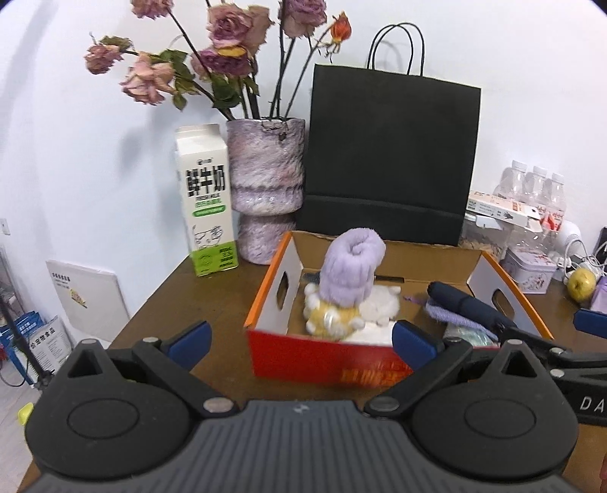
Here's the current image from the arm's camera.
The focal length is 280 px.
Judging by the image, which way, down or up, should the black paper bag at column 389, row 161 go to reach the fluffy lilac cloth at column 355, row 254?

down

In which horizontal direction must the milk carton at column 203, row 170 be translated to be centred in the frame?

right

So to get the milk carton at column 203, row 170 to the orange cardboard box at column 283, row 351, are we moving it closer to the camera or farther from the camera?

closer

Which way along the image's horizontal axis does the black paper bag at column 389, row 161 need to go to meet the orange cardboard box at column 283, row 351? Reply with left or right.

left

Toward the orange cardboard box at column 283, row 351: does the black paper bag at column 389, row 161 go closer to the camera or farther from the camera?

closer

